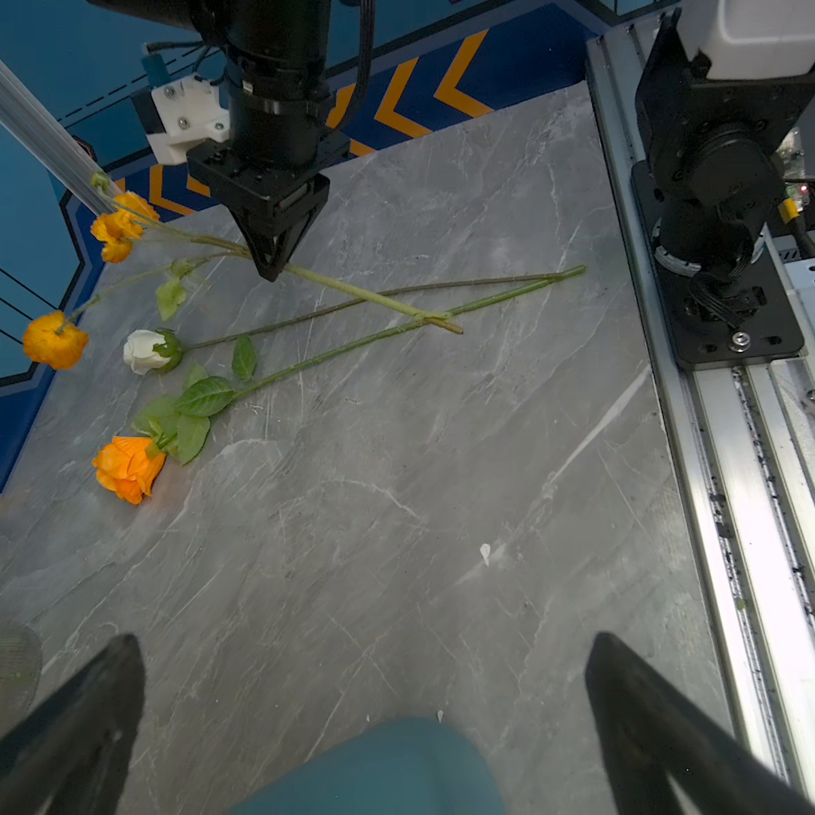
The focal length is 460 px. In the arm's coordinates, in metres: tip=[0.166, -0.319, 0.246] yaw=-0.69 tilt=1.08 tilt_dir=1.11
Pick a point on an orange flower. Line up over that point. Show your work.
Orange flower: at (126, 468)
Where the gripper would land: (512, 692)
Offset right in the image ≈ -0.321 m
Offset up in the image ≈ 0.178 m
Image right, in the arm's axes = (cos(yaw), sin(yaw)) = (cos(-0.69), sin(-0.69)) = (0.771, -0.637)
Image up, in the arm's axes = (-sin(yaw), cos(yaw)) = (0.637, 0.771)
Move = offset right · image right + offset up · image up = -0.321 · (0.771, -0.637) + 0.178 · (0.637, 0.771) = (-0.134, 0.342) m
New position = tip + move = (0.166, -0.319) + (-0.134, 0.342) = (0.032, 0.023) m
Length of the move = √((-0.134)² + 0.342²) = 0.367 m
Lined up before the move (within 0.02 m)? 0.367 ≥ 0.02, so no
